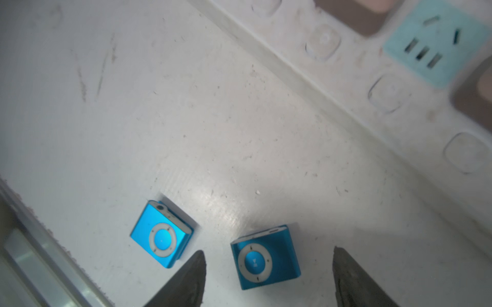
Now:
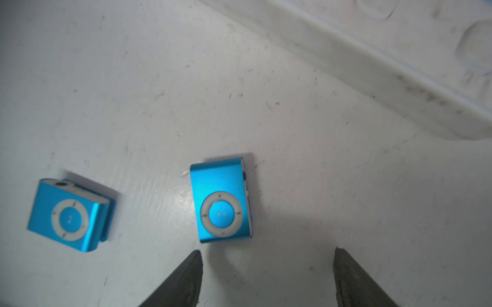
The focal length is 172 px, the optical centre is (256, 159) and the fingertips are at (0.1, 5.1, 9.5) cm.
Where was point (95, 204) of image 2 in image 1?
[183, 233]
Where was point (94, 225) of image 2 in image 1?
[177, 249]
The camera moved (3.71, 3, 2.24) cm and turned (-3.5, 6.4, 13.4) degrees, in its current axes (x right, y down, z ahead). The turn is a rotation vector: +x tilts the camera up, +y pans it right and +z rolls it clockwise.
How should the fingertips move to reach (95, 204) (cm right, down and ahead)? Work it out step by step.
Same point in image 1: (183, 233)
Lens distortion: small
Corrected for the turn = (183, 233) rotated by (3.5, -6.4, -13.4) degrees = (181, 241)
Disparity in x = 181 - 95 = 86 px
Pixels from centre = 181 - 256 = -75 px
Depth = (focal length * move right - pixels from centre * move ahead) / disparity = (172 * 3.71 - (-75) * 2.24) / 86 = (638.12 - (-168)) / 86 = 806.12 / 86 = 9.4 cm
Right of the camera ≈ -8.8 cm
Down from the camera ≈ 2.3 cm
From the fingertips = (right, down, depth) - fingertips = (-8.8, 2.3, 9.4) - (0.1, 5.1, 9.5) = (-8.9, -2.8, -0.1) cm
Between the fingers? no
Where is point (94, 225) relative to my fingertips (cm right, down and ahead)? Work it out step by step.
Same point in image 1: (177, 249)
Lens distortion: small
Corrected for the turn = (177, 249) rotated by (3.5, -6.4, -13.4) degrees = (179, 258)
Disparity in x = 179 - 94 = 85 px
Pixels from centre = 179 - 256 = -77 px
Depth = (focal length * move right - pixels from centre * move ahead) / disparity = (172 * 3.71 - (-77) * 2.24) / 85 = (638.12 - (-172.48)) / 85 = 810.6 / 85 = 9.5 cm
Right of the camera ≈ -9.0 cm
Down from the camera ≈ 3.4 cm
From the fingertips = (right, down, depth) - fingertips = (-9.0, 3.4, 9.5) - (0.1, 5.1, 9.5) = (-9.1, -1.7, 0.0) cm
Between the fingers? no
